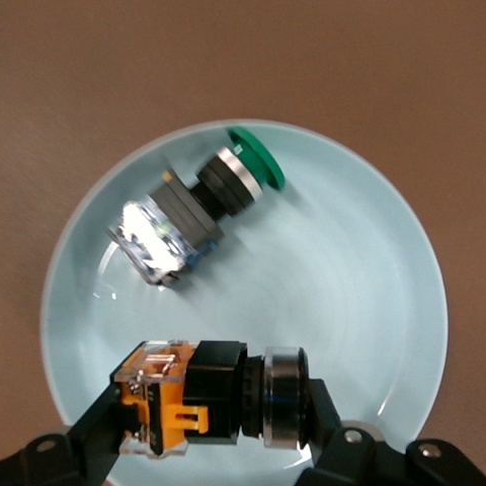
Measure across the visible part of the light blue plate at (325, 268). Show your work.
Physical size ≈ 18.3 cm
Edges: (52, 264), (443, 294)
Size in pixels = √((443 − 52)² + (294 − 264)²) = 392 px
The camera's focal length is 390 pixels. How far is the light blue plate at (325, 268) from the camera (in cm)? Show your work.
Depth = focal length × physical size / size in pixels = 390 × 18.3 / 392 = 18.2 cm
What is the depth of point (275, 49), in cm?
21.8
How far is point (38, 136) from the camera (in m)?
0.21
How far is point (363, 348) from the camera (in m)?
0.19
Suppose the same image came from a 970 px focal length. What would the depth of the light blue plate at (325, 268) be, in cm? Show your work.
Depth = focal length × physical size / size in pixels = 970 × 18.3 / 392 = 45.3 cm
